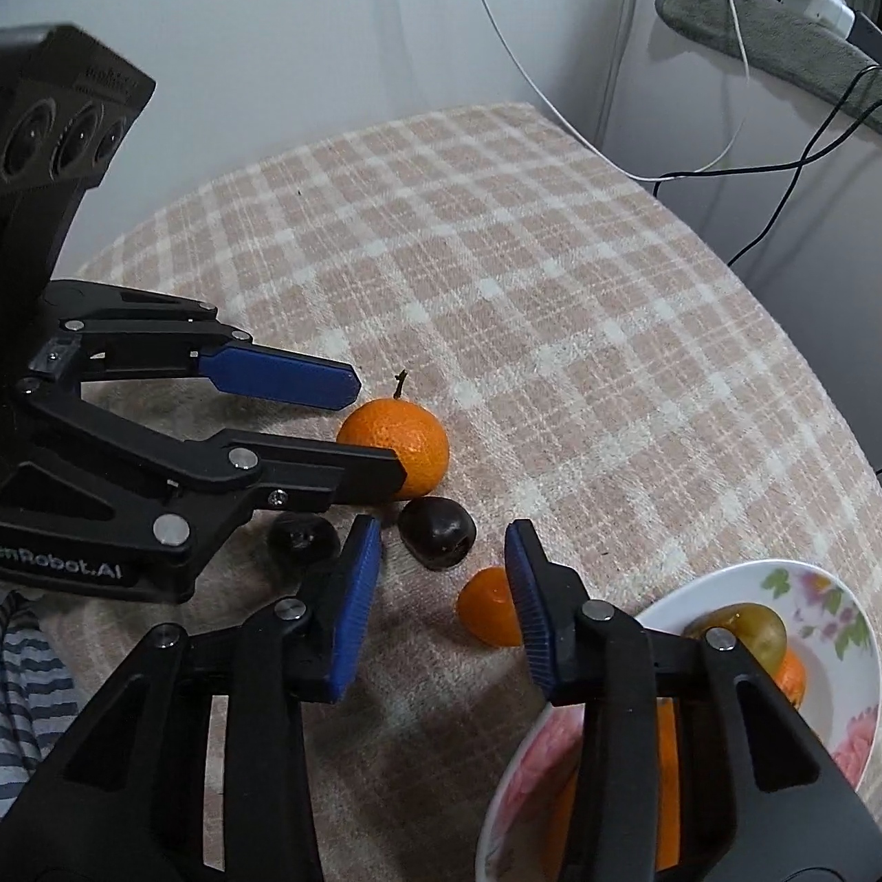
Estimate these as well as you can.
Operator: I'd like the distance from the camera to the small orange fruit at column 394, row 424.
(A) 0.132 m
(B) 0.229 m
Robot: A
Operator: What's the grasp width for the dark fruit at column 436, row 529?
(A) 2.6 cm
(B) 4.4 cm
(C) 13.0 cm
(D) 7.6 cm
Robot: A
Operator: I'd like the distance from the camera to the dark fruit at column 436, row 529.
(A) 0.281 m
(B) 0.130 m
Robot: B
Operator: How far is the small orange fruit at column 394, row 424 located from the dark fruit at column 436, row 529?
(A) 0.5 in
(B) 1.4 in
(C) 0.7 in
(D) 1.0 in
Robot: B
